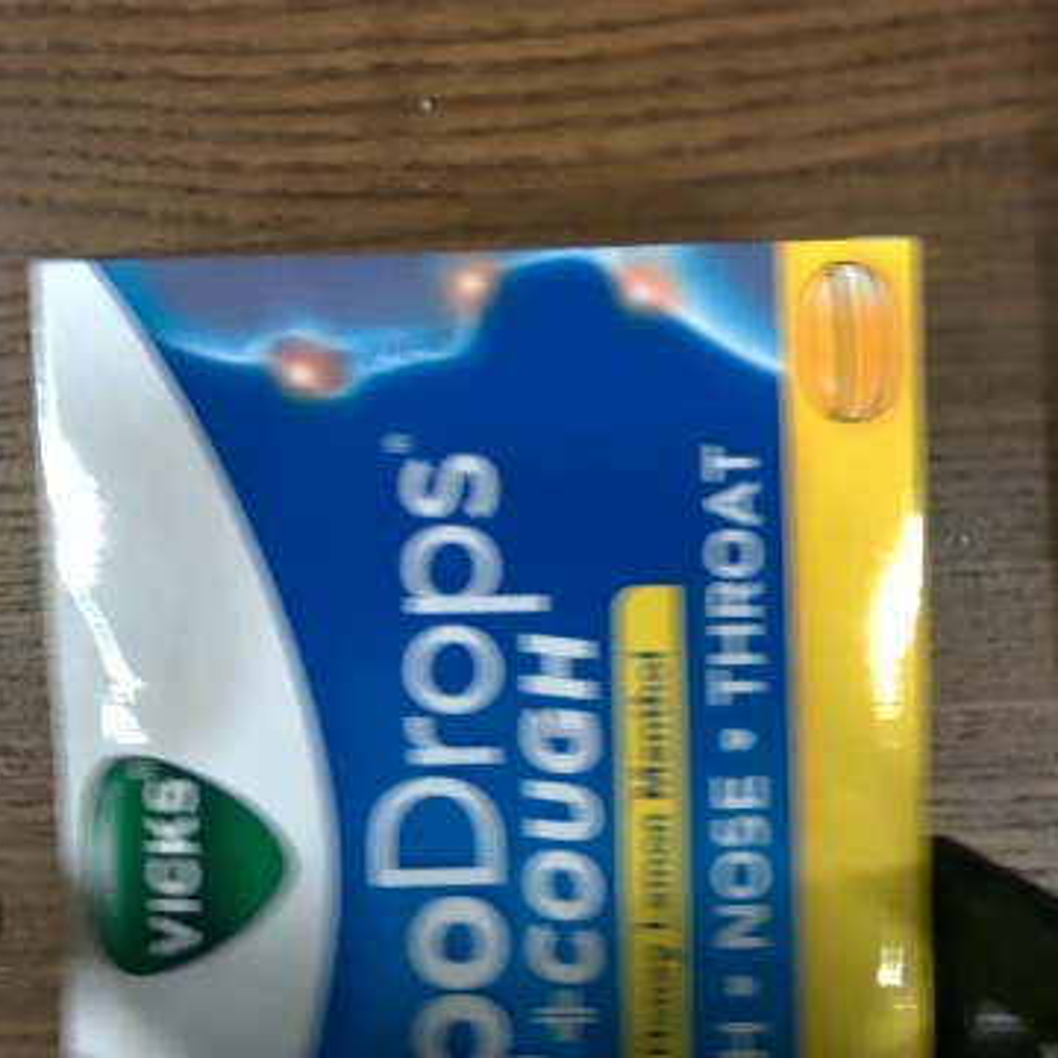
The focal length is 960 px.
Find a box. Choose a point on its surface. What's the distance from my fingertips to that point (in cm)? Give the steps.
Where the fingertips would meet: pixel (459, 876), depth ≈ 9.5 cm
Box: pixel (486, 586), depth ≈ 7.9 cm
Forward = object depth - fingertip depth = 7.9 - 9.5 = -1.6 cm
Right of the fingertips ≈ 0.2 cm
Down from the fingertips ≈ -3.0 cm
Straight-line distance = √(forward² + right² + down²) = √((-1.6)² + 0.2² + (-3.0)²) = 3.4 cm
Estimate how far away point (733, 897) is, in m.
0.078
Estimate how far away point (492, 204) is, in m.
0.113
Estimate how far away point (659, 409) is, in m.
0.078
